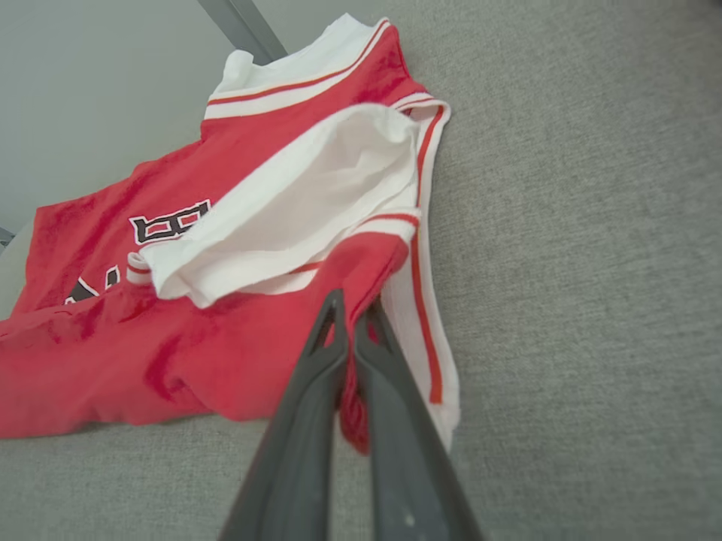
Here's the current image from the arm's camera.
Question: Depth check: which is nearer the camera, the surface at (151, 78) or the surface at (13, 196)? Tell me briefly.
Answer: The nearer one is the surface at (151, 78).

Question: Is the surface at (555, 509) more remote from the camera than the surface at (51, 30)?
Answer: no

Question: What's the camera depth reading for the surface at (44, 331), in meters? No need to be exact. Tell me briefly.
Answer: Approximately 0.23 m.

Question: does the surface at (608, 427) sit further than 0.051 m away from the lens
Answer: yes

